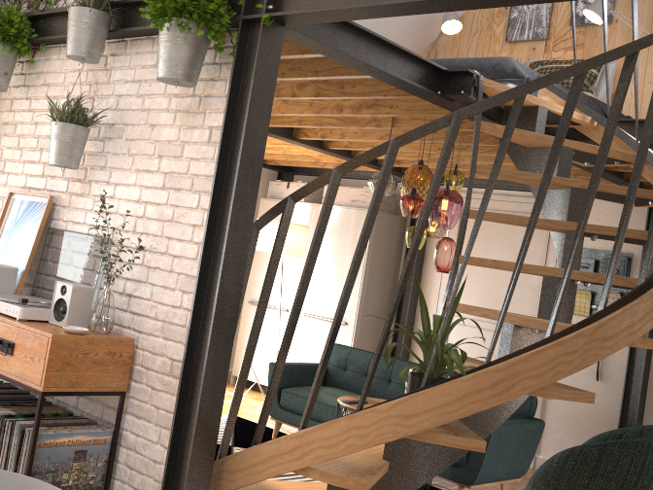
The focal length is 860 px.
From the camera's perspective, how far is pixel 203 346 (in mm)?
3449

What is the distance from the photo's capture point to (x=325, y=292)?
849 centimetres

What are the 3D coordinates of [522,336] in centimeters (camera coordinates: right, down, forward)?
(82, 38, 374)

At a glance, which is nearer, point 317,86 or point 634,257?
point 317,86

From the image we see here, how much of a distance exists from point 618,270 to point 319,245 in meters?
4.54

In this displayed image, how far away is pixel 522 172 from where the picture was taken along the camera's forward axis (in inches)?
169

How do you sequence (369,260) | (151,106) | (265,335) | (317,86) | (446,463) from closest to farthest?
1. (446,463)
2. (151,106)
3. (317,86)
4. (369,260)
5. (265,335)

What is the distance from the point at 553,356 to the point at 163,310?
1.59 m

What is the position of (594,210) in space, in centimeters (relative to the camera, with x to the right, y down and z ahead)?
(226, -30, 751)

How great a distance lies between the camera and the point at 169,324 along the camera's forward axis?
366cm

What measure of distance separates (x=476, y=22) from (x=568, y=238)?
482 centimetres

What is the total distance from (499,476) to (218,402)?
3.08 m

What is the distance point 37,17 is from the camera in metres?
4.53

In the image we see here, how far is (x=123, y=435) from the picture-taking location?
12.3 ft

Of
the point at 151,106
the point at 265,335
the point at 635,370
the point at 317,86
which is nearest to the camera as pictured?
the point at 151,106

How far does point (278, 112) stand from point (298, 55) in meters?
1.80

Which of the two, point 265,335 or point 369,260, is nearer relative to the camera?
point 369,260

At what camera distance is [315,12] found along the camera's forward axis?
322cm

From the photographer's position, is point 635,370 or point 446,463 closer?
point 446,463

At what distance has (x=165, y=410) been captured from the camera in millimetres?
3605

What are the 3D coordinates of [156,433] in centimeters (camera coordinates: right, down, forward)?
(-71, 79, 362)

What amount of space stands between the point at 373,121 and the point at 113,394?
290 centimetres

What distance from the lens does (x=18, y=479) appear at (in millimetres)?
1834
